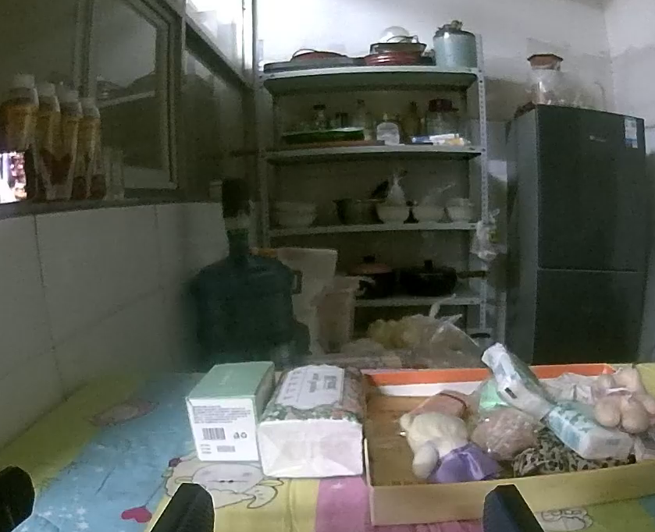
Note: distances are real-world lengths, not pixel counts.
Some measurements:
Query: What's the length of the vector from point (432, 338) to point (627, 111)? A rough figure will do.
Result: About 6 ft.
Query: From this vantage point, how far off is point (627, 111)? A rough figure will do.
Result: About 7 ft.
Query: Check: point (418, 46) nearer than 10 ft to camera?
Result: Yes.
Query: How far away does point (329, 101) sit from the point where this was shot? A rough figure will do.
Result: About 8 ft.
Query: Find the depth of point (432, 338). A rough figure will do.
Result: About 4 ft.
